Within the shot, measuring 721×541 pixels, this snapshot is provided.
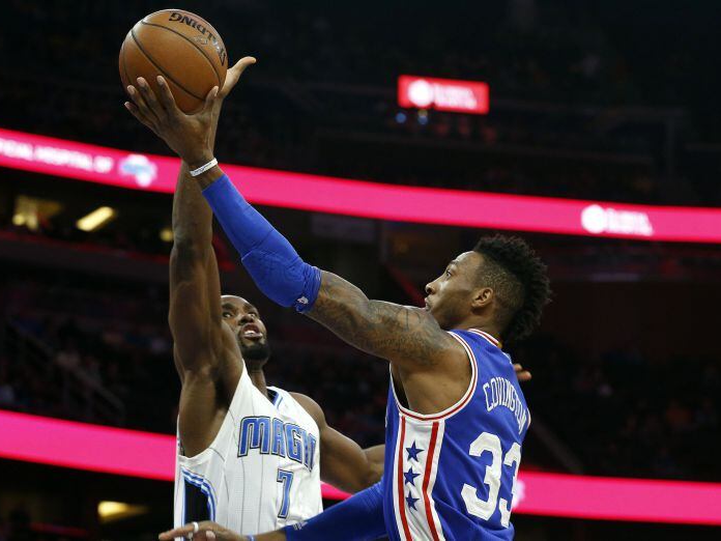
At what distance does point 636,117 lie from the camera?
2300 centimetres

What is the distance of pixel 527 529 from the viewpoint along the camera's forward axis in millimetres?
16363

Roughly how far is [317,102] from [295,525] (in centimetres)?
1853

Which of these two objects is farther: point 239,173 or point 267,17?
point 267,17

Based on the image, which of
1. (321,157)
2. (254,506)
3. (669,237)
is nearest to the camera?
(254,506)

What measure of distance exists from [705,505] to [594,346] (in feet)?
21.3

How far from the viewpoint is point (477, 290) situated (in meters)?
3.61

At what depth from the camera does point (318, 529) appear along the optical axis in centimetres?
390

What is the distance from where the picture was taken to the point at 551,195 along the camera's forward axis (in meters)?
18.4

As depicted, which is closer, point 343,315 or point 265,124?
point 343,315

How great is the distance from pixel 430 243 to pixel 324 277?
801 inches

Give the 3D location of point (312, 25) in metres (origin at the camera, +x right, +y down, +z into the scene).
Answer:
(-1.07, -5.46, 24.60)

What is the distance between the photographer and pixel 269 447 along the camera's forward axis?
4162mm

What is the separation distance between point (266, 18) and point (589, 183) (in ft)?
26.9

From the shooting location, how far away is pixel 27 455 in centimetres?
1256

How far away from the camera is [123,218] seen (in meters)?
20.8

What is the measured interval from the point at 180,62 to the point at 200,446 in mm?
1509

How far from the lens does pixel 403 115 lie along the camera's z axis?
21757 mm

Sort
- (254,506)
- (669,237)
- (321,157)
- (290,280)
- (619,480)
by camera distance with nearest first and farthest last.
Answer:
(290,280) → (254,506) → (619,480) → (669,237) → (321,157)

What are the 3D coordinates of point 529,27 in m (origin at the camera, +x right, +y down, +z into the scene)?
(4.08, -5.85, 26.63)

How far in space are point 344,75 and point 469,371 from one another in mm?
19528

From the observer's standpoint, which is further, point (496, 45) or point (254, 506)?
point (496, 45)

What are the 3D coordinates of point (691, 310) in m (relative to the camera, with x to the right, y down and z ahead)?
(6.19, 0.75, 20.72)
